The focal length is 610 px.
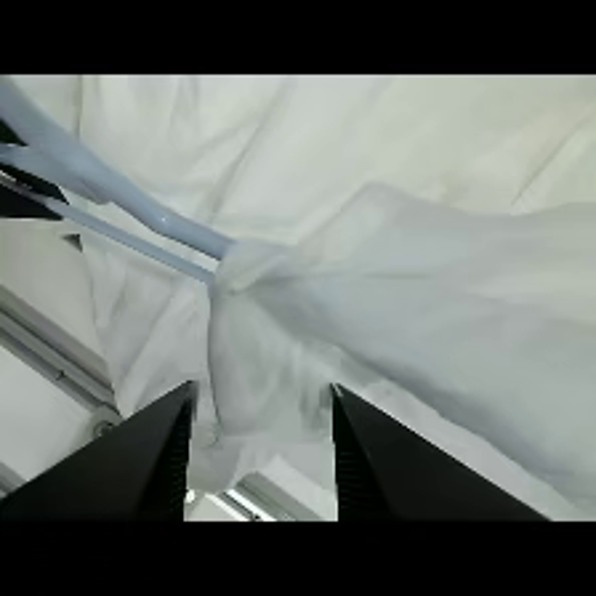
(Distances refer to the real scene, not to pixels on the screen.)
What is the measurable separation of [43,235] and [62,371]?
4.20 inches

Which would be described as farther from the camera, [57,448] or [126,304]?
[57,448]

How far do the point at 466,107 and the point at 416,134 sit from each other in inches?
1.22

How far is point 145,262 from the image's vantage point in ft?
1.145

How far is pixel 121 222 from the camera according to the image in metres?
0.344

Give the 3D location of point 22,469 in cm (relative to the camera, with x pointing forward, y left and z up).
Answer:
(51.5, 19.9, -11.7)

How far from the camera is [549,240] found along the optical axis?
350 mm

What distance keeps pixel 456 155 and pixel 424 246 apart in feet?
0.172

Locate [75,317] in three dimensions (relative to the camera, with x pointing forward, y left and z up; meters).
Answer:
(0.470, 0.141, 0.010)

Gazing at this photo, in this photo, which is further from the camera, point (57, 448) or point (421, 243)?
point (57, 448)

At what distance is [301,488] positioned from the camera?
44.4 centimetres

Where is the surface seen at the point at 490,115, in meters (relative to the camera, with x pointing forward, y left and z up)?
(0.338, -0.128, 0.119)

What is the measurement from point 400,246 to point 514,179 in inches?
2.97

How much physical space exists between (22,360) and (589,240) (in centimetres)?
41.1

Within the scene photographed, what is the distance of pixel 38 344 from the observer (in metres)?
0.483

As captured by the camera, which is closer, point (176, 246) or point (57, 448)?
point (176, 246)

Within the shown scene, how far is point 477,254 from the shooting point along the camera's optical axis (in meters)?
0.348

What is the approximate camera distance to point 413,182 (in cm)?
34.2

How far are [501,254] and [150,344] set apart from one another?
0.686 ft

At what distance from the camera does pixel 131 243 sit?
34.6cm

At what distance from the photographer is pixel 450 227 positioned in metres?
0.347
